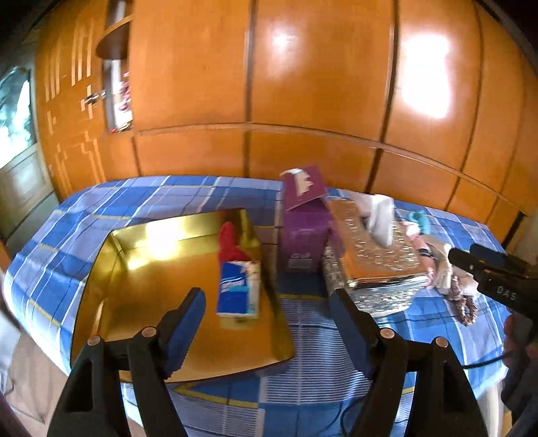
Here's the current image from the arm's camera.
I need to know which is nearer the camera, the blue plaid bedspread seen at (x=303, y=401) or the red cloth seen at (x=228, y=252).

The blue plaid bedspread

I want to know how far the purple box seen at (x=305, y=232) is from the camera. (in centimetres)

27.0 cm

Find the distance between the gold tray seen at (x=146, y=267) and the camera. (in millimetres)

318 mm

